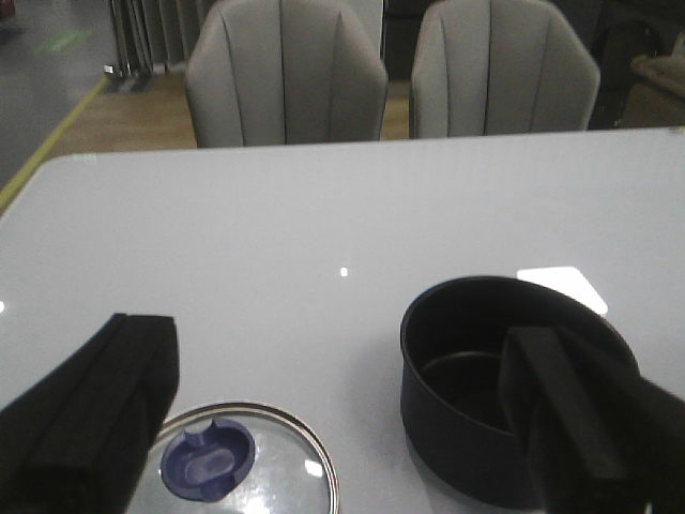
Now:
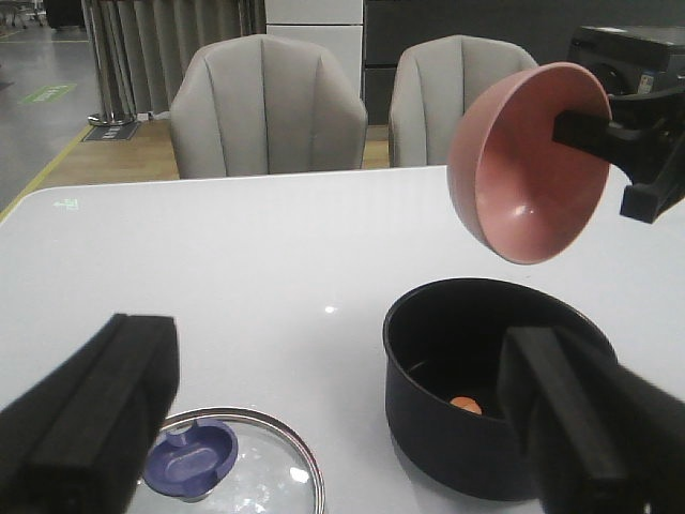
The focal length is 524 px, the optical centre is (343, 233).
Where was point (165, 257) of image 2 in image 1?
[182, 236]
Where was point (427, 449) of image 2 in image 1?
[442, 456]
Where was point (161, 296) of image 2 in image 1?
[178, 278]
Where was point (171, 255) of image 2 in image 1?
[188, 234]
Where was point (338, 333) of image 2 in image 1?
[355, 323]
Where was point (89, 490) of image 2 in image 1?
on the gripper
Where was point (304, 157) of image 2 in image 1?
[322, 121]
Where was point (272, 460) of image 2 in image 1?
[288, 457]
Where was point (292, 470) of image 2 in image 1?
[308, 468]
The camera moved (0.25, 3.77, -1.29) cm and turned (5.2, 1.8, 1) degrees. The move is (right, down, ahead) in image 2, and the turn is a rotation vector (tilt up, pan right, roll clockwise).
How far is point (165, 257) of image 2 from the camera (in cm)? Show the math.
Same point in image 1: (182, 236)
Lens distortion: small
With the camera's turn undone = (182, 236) rotated by (-5.2, -1.8, -1) degrees = (163, 287)
Parallax in y = 287 - 257 = 30 px
Pixels from centre = 287 - 233 = 54 px
Depth = (focal length * move down - pixels from centre * move ahead) / parallax = (524 * 3.77 - 54 * (-1.29)) / 30 = (1975.48 - (-69.66)) / 30 = 2045.14 / 30 = 68.2 cm
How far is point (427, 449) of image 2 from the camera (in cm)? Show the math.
Same point in image 1: (442, 456)
Lens distortion: small
With the camera's turn undone = (442, 456) rotated by (-5.2, -1.8, -1) degrees = (433, 511)
Parallax in y = 511 - 449 = 62 px
Pixels from centre = 511 - 233 = 278 px
Depth = (focal length * move down - pixels from centre * move ahead) / parallax = (524 * 3.77 - 278 * (-1.29)) / 62 = (1975.48 - (-358.62)) / 62 = 2334.1 / 62 = 37.6 cm
